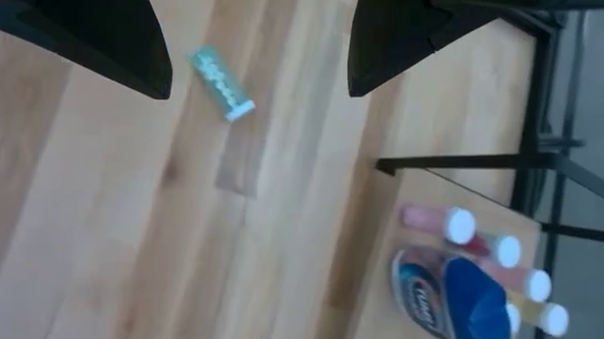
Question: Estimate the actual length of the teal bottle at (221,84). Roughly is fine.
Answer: About 3 inches

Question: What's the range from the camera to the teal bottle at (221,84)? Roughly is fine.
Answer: About 12 inches

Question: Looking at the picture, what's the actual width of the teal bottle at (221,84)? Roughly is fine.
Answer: About 1 inch

